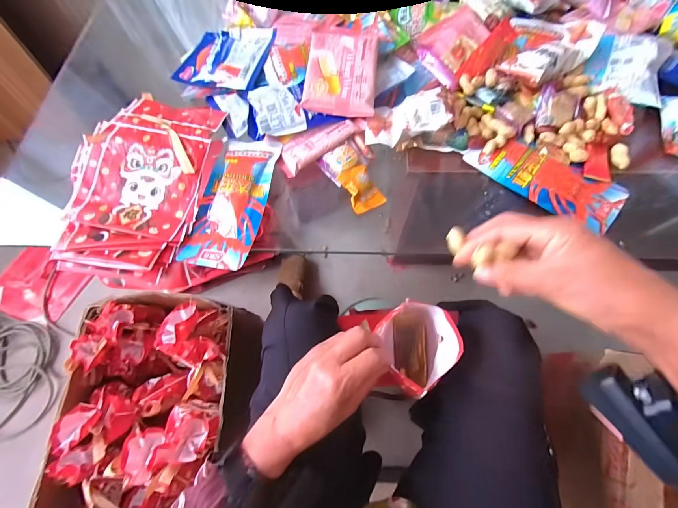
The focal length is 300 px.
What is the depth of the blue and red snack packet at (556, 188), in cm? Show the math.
Edge pixels: (465, 151), (617, 217)
Physical span ≈ 22.3 cm
Span in the image = sqrt((617 - 465)^2 + (217 - 151)^2) = 166 px
Depth = focal length * physical span / span in the image = 300 * 22.3 / 166 = 40.3 cm
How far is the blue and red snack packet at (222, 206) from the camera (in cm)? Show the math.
Edge pixels: (263, 140), (208, 267)
Physical span ≈ 19.2 cm
Span in the image = sqrt((263 - 208)^2 + (267 - 140)^2) = 138 px
Depth = focal length * physical span / span in the image = 300 * 19.2 / 138 = 41.7 cm
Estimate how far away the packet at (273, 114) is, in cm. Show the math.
Edge pixels: (252, 112), (304, 112)
Physical span ≈ 7.7 cm
Span in the image = 304 - 252 = 52 px
Depth = focal length * physical span / span in the image = 300 * 7.7 / 52 = 44.4 cm
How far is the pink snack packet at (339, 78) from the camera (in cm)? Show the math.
Edge pixels: (339, 28), (339, 116)
Physical span ≈ 12.9 cm
Span in the image = 116 - 28 = 88 px
Depth = focal length * physical span / span in the image = 300 * 12.9 / 88 = 44.0 cm
